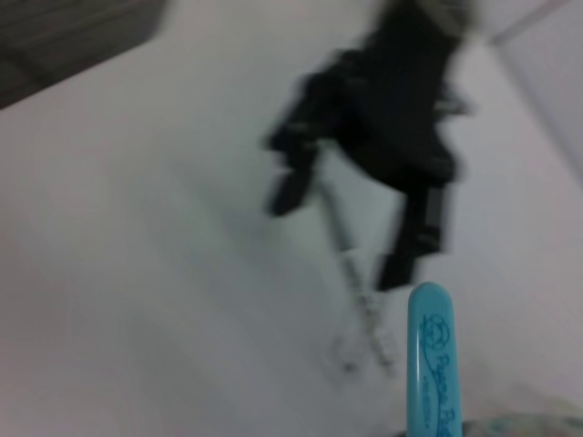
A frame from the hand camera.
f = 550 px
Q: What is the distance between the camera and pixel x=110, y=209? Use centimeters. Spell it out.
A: Thirty centimetres.
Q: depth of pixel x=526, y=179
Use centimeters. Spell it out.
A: Sixty-four centimetres.
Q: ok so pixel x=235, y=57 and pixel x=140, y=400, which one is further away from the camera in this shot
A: Pixel x=235, y=57.
